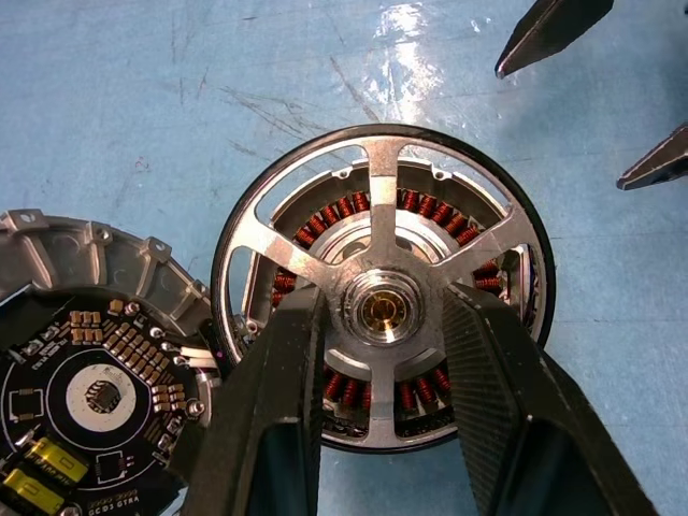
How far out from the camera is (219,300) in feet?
0.389

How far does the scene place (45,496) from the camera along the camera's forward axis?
9.0 cm

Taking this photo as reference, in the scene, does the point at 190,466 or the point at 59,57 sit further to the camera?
the point at 59,57

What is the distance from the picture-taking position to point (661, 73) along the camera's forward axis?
0.578ft

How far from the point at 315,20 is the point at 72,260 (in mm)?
188

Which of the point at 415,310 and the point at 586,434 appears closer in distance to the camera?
the point at 586,434

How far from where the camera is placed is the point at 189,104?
0.225 m

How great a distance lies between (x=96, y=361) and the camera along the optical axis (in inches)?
4.00

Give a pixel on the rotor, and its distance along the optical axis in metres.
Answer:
(383, 297), 0.101 metres

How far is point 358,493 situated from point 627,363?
0.102 metres

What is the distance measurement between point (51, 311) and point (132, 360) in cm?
2.2

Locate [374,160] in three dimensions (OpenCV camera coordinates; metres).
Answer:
(0.007, -0.024, 0.099)

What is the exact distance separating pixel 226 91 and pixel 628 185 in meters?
0.189

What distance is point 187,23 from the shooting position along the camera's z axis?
0.815 ft

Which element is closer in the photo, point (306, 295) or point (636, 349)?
point (306, 295)

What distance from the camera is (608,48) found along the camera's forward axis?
0.185 meters

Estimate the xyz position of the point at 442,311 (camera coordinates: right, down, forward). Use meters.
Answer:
(0.023, 0.012, 0.100)

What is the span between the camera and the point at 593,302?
0.151 meters
